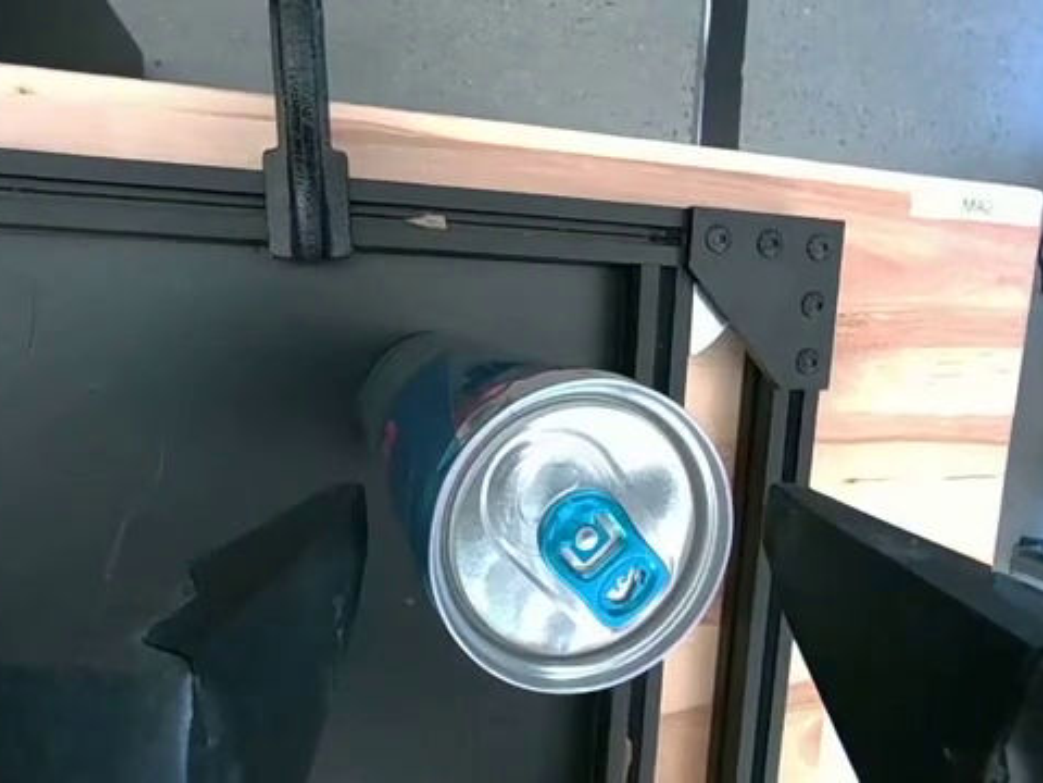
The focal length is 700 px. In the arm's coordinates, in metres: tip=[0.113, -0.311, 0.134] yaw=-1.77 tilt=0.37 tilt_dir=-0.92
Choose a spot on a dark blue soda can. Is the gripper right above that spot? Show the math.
Dark blue soda can: pixel (550, 516)
Where the gripper would land: (565, 513)
Offset right in the image ≈ -0.003 m
Offset up in the image ≈ -0.001 m
Image right, in the arm's axes = (cos(yaw), sin(yaw)) = (cos(-1.77), sin(-1.77)) = (-0.198, -0.980)
Image up, in the arm's axes = (-sin(yaw), cos(yaw)) = (0.980, -0.198)
Move = offset right × image right + offset up × image up = -0.003 × (-0.198, -0.980) + (-0.001) × (0.980, -0.198) = (0.000, 0.003) m
New position = tip + move = (0.113, -0.311) + (0.000, 0.003) = (0.113, -0.308) m
Length of the move = √(0.000² + 0.003²) = 0.003 m
Lined up (within 0.02 m)? 0.003 < 0.02, so yes
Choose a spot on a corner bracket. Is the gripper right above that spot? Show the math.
Corner bracket: pixel (765, 303)
Where the gripper would land: (565, 513)
Offset right in the image ≈ 0.110 m
Offset up in the image ≈ 0.038 m
Image right, in the arm's axes = (cos(yaw), sin(yaw)) = (cos(-1.77), sin(-1.77)) = (-0.198, -0.980)
Image up, in the arm's axes = (-sin(yaw), cos(yaw)) = (0.980, -0.198)
Move = offset right × image right + offset up × image up = 0.110 × (-0.198, -0.980) + 0.038 × (0.980, -0.198) = (0.015, -0.115) m
New position = tip + move = (0.113, -0.311) + (0.015, -0.115) = (0.128, -0.426) m
Length of the move = √(0.015² + (-0.115)²) = 0.116 m
Lined up (within 0.02 m)? 0.116 ≥ 0.02, so no
